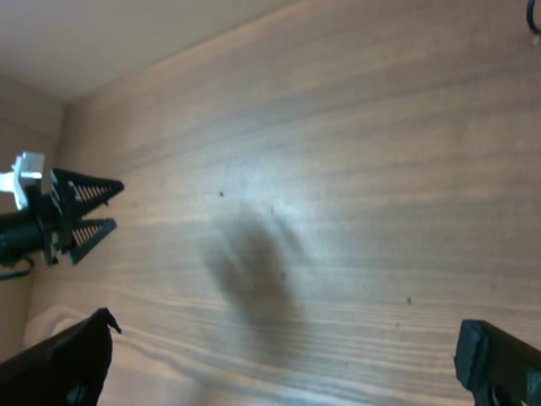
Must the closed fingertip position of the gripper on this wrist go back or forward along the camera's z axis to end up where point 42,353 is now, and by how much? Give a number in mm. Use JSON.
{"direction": "back", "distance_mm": 22}

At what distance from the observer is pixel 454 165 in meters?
0.440

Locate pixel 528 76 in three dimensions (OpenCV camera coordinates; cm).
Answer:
(30.5, -15.0, 41.3)

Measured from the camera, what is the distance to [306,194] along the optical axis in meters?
0.552

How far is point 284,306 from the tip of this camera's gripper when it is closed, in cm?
45.2

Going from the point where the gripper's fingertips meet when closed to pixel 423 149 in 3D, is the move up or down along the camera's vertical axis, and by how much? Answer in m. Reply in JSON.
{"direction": "up", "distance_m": 0.104}

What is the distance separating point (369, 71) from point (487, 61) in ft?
0.516

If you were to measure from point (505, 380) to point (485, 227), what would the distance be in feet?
1.263

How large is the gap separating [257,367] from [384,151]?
1.180ft

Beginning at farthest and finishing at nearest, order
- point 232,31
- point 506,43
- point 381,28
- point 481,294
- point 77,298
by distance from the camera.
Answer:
point 77,298, point 232,31, point 381,28, point 506,43, point 481,294

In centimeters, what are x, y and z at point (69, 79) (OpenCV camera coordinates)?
(-51.0, -31.4, 95.1)

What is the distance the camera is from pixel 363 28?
557 millimetres

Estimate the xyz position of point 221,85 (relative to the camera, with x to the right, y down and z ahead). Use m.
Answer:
(-0.094, -0.228, 0.713)

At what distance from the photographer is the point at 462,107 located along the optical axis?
1.470ft

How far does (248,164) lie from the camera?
0.630m

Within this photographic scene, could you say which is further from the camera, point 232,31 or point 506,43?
point 232,31

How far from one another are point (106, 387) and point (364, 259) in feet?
1.864

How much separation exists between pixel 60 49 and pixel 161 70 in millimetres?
229

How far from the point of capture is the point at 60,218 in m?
0.419

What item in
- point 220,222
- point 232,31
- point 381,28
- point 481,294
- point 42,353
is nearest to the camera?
point 42,353

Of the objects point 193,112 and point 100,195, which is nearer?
point 100,195

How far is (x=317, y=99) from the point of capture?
0.577 meters

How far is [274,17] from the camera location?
670mm

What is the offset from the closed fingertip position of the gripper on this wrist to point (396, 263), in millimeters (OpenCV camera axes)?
(155, 42, 360)

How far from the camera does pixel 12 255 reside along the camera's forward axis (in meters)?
0.416

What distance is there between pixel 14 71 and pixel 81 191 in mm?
706

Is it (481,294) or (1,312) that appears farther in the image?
(1,312)
